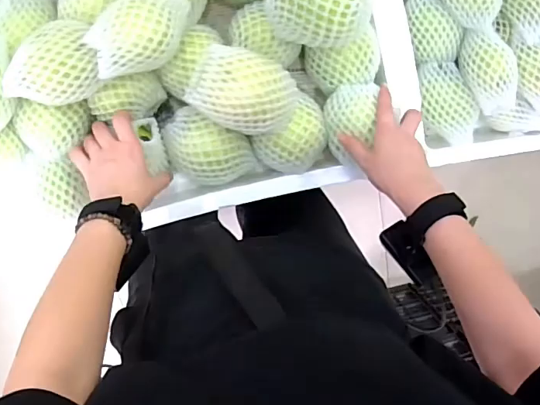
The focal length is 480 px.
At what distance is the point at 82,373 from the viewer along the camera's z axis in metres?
0.283

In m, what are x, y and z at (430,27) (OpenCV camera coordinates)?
(0.203, -0.227, 0.546)

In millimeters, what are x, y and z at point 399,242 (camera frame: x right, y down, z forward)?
(129, 35, 464)

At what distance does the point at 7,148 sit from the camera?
505 millimetres

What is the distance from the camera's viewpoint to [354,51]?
1.733 feet

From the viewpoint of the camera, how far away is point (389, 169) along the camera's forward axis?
1.520 feet

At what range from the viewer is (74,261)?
36.6 centimetres

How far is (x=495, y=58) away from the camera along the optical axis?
0.525 metres

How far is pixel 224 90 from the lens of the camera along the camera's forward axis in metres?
0.467

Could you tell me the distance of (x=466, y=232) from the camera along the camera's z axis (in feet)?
1.300

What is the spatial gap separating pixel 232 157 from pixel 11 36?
0.946 ft

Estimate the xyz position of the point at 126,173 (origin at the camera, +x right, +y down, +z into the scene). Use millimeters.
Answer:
(-143, -32, 468)

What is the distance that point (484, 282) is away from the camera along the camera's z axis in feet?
1.173
